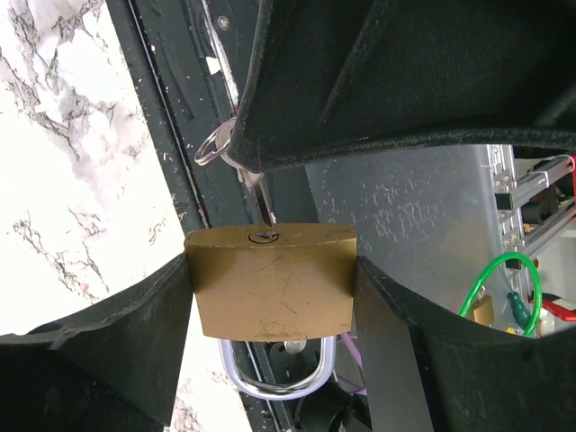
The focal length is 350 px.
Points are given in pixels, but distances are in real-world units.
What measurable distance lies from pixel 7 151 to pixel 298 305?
257 mm

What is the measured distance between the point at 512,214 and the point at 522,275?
119 millimetres

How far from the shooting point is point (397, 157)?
0.48 metres

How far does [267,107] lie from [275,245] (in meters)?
0.05

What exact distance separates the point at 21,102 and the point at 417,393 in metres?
0.32

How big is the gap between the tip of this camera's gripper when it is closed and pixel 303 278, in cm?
1.8

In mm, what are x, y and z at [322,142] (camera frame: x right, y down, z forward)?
(9, -21, 96)

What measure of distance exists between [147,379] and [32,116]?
0.861 feet

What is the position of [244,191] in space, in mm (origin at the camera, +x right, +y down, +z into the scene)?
(-47, -30, 364)

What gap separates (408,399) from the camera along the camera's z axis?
0.08 metres

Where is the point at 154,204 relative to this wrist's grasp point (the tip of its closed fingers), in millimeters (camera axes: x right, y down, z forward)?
(-115, -33, 166)

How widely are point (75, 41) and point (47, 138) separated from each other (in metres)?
0.08

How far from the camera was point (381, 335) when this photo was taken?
0.322 feet

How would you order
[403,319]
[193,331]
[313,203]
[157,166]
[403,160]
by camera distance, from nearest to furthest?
[403,319] → [157,166] → [193,331] → [313,203] → [403,160]

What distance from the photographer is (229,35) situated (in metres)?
0.34

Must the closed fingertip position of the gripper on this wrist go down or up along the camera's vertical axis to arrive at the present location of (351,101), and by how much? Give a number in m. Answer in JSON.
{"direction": "up", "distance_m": 0.048}

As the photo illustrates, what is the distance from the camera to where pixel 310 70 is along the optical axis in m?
0.09

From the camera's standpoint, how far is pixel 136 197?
1.006 feet

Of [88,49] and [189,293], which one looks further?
[88,49]

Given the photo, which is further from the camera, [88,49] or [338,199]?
[338,199]

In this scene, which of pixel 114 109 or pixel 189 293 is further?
pixel 114 109

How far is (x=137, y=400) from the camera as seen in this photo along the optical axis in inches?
3.41

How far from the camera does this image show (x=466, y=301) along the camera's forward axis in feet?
1.80

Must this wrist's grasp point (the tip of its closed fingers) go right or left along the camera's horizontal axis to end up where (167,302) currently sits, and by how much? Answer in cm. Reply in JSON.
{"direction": "left", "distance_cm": 3.1}

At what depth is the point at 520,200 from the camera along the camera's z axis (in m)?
0.62

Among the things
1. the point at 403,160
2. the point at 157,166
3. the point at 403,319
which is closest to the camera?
the point at 403,319

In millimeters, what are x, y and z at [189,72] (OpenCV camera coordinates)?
(-95, -138, 328)
